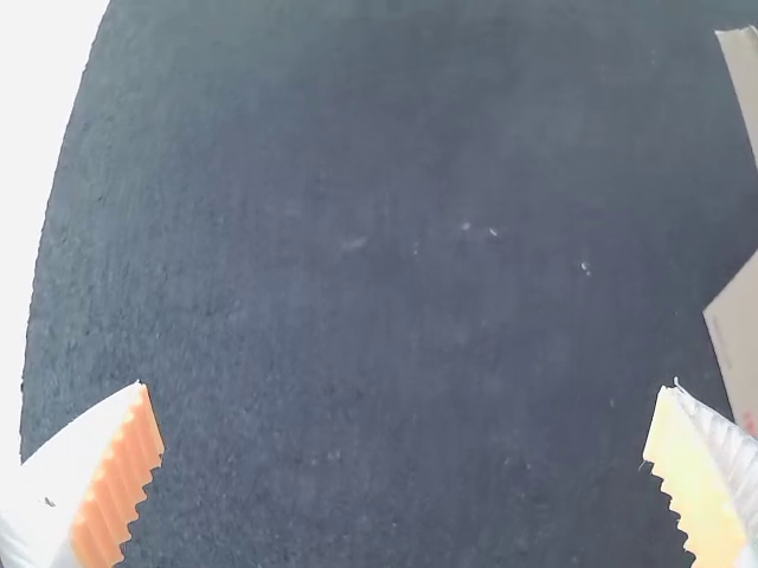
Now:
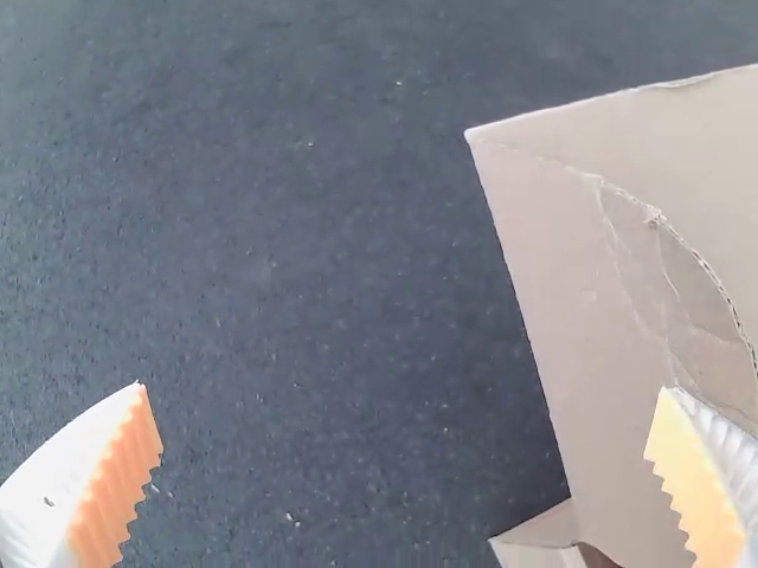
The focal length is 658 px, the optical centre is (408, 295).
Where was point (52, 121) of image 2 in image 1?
[421, 20]
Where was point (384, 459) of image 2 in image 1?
[644, 246]
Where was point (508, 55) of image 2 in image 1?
[715, 59]
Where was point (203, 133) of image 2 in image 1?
[534, 52]
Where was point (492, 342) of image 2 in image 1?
[708, 201]
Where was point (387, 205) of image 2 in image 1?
[649, 117]
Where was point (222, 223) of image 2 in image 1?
[550, 101]
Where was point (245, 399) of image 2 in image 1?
[562, 194]
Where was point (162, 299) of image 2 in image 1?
[510, 131]
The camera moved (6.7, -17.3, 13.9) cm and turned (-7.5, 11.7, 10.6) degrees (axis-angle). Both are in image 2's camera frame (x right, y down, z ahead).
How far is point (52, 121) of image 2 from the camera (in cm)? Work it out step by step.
Match in image 1: (421, 20)
Lens distortion: too large to triangulate
Depth by eye ≈ 29.9 cm
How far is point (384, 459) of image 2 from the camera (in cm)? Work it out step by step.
Match in image 1: (644, 246)
Lens distortion: too large to triangulate
Depth by eye ≈ 27.0 cm
